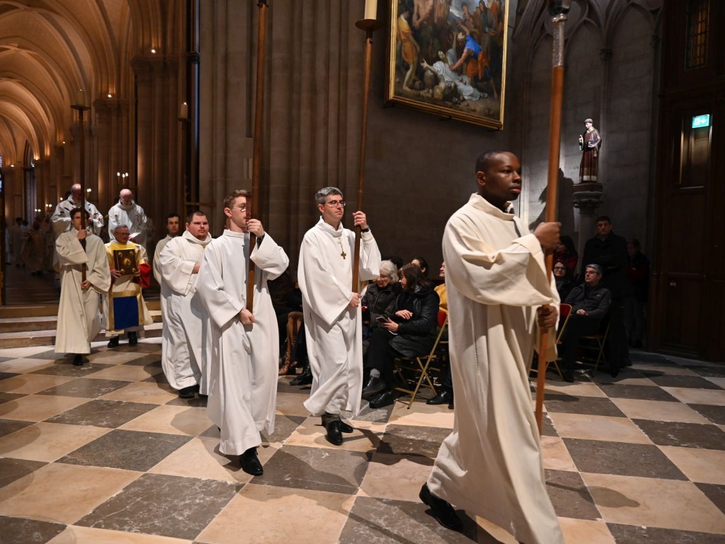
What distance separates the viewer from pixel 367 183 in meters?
8.68

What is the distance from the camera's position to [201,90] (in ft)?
27.3

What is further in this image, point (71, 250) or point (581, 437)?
point (71, 250)

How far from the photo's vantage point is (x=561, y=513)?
2.87 meters

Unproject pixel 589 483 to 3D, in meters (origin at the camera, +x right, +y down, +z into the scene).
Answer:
(1.29, 1.21, 3.26)

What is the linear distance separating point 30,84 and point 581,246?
28.5 meters

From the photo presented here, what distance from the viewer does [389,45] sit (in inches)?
332

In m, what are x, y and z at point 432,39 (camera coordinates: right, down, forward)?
(1.09, -3.61, 8.87)

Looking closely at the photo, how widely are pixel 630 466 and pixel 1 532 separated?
3.45 m

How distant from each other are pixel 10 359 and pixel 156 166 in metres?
8.86

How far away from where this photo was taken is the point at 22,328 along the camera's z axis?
7.73 m

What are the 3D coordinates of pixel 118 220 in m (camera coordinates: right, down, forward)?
(-4.51, -0.94, 10.52)

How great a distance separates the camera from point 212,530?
8.65ft

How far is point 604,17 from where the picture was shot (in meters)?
10.6

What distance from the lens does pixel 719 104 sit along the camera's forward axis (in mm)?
7229

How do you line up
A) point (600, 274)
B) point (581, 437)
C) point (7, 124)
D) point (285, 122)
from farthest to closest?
point (7, 124) > point (285, 122) > point (600, 274) > point (581, 437)

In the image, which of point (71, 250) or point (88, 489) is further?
point (71, 250)

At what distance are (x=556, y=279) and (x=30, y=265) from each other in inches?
620

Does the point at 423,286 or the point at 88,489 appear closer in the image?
the point at 88,489

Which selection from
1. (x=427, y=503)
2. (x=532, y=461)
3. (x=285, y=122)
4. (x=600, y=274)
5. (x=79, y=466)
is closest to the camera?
(x=532, y=461)

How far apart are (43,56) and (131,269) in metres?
21.9

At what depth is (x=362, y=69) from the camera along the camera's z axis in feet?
26.8

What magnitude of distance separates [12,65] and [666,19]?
93.1ft
